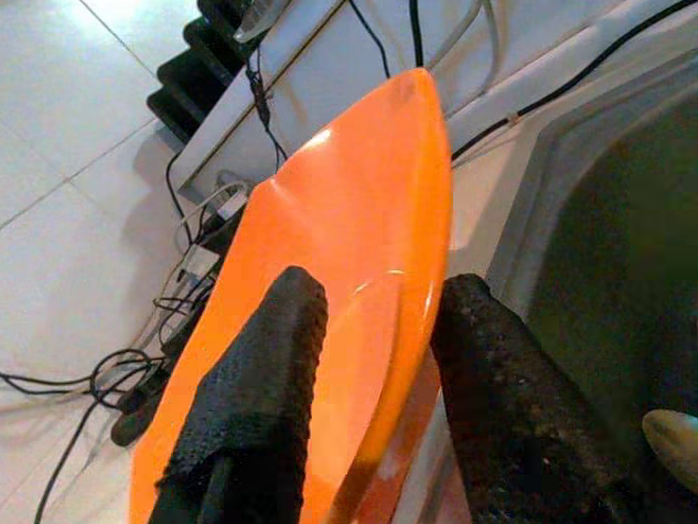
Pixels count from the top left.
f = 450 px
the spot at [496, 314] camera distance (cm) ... 8.0
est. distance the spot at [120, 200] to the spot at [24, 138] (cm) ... 16.6
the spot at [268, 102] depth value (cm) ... 59.2
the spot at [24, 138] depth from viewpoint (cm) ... 70.2
